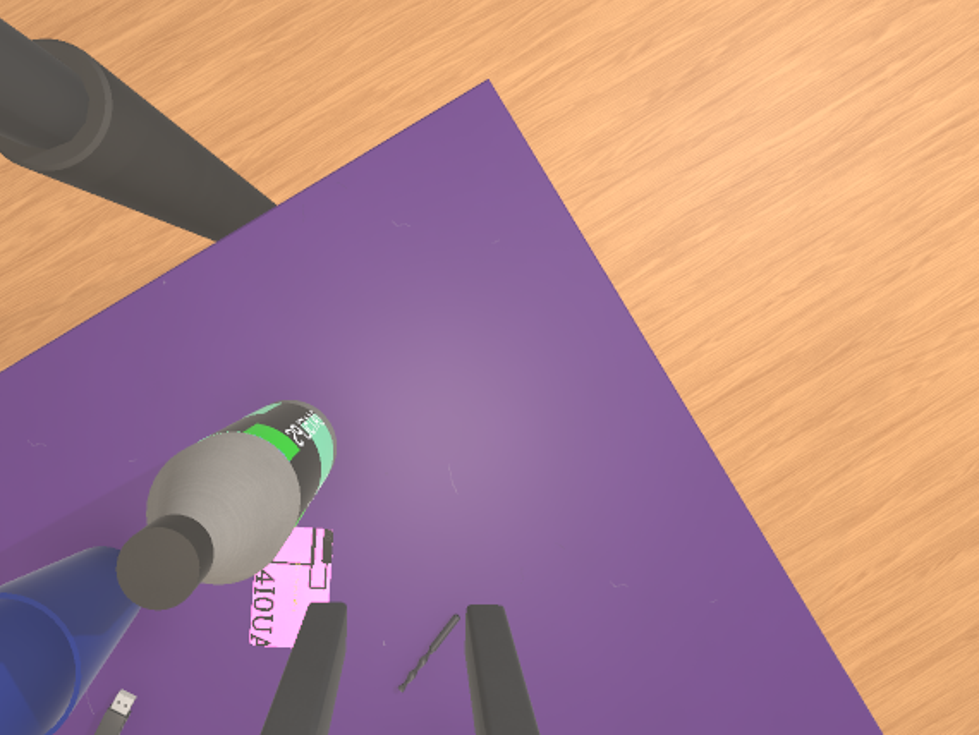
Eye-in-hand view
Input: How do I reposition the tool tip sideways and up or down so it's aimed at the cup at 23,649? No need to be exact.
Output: left: 25cm, down: 13cm
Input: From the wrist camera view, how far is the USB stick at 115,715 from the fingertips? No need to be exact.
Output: 36cm
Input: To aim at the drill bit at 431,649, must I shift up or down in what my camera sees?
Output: down
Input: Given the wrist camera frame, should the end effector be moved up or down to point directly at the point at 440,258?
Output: up
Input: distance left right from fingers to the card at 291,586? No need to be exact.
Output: left: 9cm
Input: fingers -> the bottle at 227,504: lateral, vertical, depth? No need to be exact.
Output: left: 8cm, up: 0cm, forward: 8cm
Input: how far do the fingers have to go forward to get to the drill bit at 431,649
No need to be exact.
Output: 23cm
